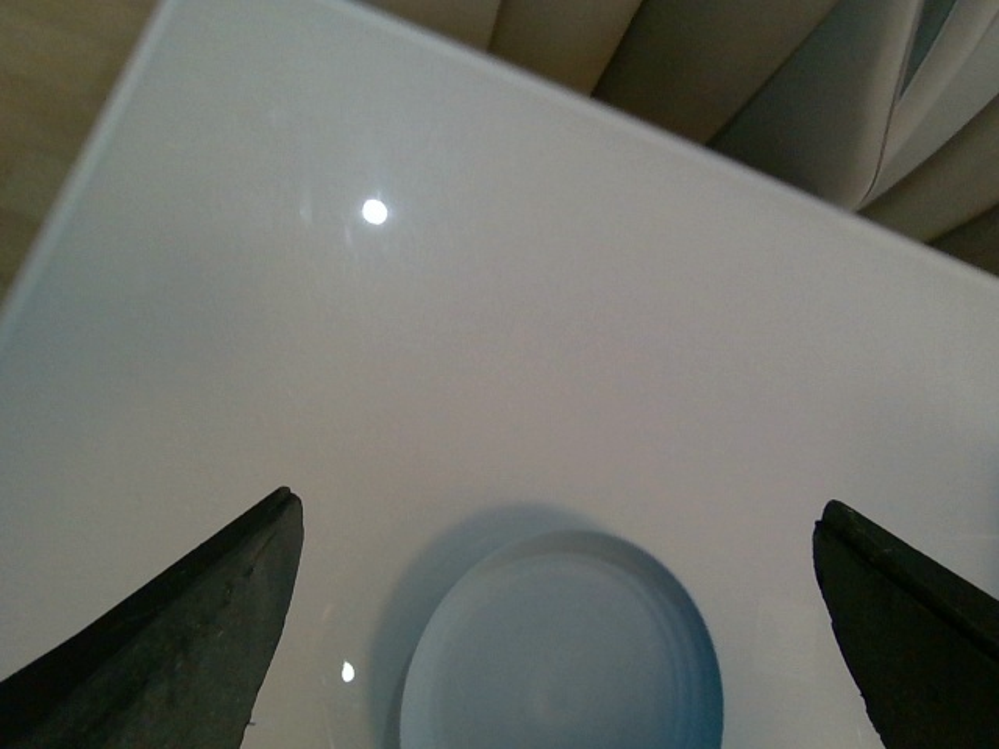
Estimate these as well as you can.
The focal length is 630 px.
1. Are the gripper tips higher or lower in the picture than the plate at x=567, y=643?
higher
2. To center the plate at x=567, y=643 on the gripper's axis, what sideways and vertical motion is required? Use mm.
right by 33 mm, down by 252 mm
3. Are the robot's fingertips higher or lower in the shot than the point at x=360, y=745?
higher
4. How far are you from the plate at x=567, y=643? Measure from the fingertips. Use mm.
roughly 304 mm
